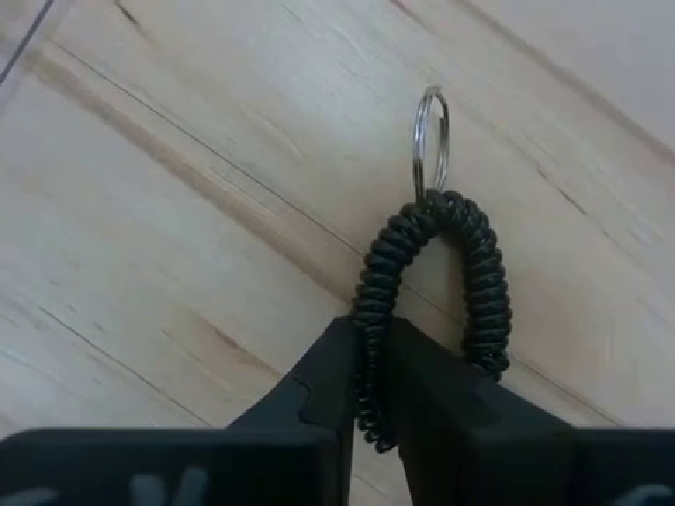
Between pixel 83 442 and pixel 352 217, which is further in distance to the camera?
pixel 352 217

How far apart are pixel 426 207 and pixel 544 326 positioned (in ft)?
0.125

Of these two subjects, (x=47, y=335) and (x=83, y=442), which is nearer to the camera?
(x=83, y=442)

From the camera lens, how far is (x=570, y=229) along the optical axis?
98 mm

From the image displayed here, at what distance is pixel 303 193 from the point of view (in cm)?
9.9

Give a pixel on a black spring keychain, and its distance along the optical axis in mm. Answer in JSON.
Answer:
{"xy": [439, 267], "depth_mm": 98}

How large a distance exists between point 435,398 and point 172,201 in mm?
68

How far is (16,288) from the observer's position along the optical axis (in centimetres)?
10.3

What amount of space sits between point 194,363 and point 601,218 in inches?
3.72

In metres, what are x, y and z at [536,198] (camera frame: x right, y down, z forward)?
(0.042, -0.011, 0.098)

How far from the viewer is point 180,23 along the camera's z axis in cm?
9.6

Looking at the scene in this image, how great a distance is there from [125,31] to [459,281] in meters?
0.089

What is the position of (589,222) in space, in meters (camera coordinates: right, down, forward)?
(0.054, -0.006, 0.098)

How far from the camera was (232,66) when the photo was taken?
9.7 cm

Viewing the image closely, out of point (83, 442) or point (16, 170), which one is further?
point (16, 170)

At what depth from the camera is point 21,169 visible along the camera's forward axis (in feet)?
0.328

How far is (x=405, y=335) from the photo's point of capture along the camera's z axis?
94 mm

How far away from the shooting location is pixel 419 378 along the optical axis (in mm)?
76
